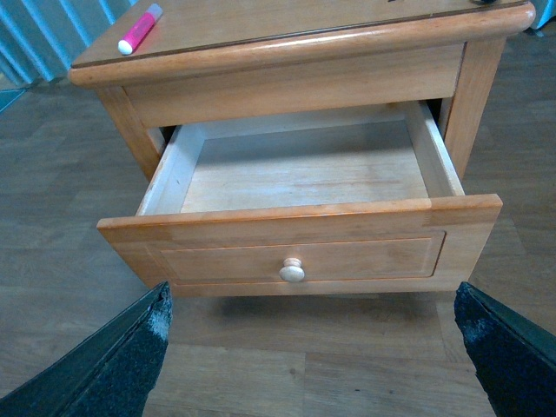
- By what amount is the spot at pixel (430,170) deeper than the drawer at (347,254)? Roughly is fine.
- approx. 3 inches
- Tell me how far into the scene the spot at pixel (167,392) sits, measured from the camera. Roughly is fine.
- approx. 24 inches
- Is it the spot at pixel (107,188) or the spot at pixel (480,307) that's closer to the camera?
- the spot at pixel (480,307)
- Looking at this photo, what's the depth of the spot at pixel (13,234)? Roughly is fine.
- approx. 38 inches
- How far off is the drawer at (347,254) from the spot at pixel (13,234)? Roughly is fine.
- approx. 40 inches
